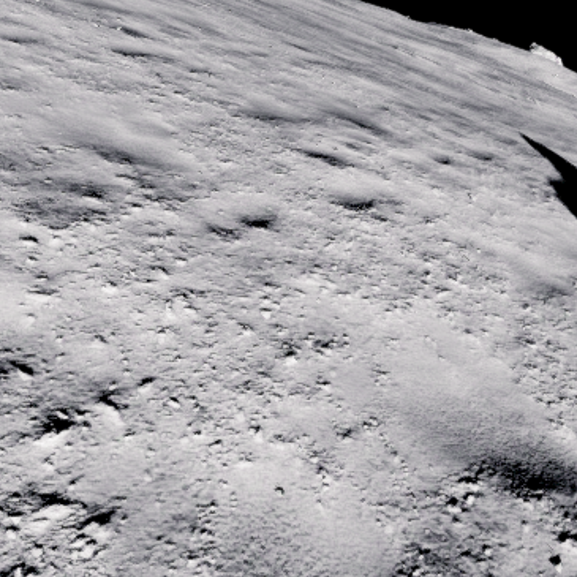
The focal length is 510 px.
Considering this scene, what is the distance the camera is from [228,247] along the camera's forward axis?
4.14 m

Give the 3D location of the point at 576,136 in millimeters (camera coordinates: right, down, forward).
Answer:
(8605, -4493, 13591)

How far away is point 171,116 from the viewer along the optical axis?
5756 millimetres

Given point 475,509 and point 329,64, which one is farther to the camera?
point 329,64

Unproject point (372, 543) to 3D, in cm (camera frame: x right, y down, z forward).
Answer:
(43, 120, 265)

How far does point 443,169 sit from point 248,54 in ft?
14.0

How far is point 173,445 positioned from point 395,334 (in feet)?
5.94

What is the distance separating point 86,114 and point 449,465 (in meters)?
4.58

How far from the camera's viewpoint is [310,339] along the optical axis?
11.8ft

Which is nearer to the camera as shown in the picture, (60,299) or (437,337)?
(60,299)

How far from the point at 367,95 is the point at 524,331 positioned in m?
6.32

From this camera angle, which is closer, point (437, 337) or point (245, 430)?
point (245, 430)

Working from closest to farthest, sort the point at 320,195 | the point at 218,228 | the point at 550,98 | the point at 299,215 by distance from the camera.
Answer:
the point at 218,228 < the point at 299,215 < the point at 320,195 < the point at 550,98

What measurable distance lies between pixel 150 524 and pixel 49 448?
1.93 feet

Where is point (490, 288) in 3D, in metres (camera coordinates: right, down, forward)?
(2.01, -0.01, 4.82)

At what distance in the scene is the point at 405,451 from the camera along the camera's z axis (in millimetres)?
3094

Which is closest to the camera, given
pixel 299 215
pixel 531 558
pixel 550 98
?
pixel 531 558

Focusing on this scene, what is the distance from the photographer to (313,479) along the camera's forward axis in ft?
9.25

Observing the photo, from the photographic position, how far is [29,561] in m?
2.29

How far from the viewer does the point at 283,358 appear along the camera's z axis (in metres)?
3.40

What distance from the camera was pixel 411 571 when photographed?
259cm

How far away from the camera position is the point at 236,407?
3036 mm

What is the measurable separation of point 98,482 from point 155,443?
0.29 metres
